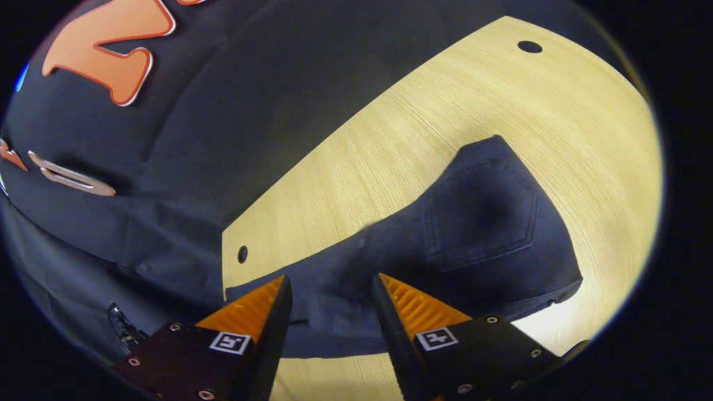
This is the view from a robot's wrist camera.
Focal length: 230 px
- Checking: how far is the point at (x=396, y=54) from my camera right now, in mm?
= 315
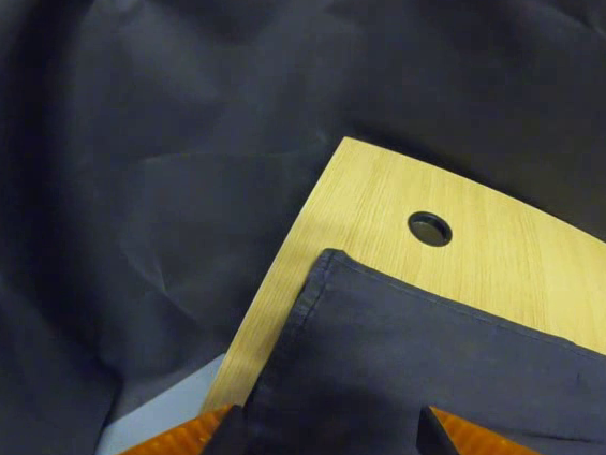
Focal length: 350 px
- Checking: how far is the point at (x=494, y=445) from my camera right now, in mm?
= 79
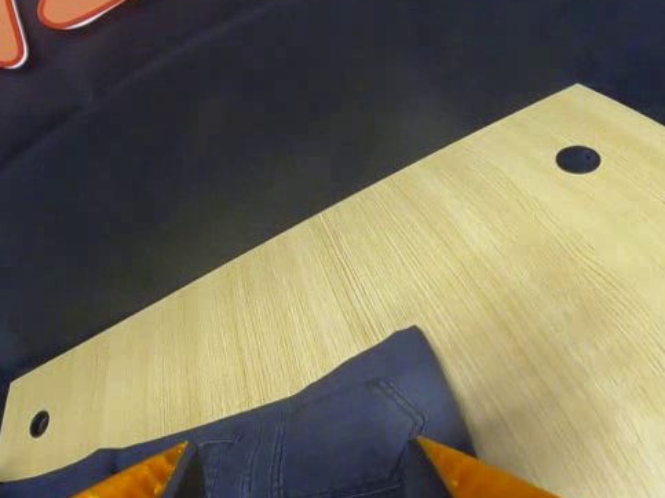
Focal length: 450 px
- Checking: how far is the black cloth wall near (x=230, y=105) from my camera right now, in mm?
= 409
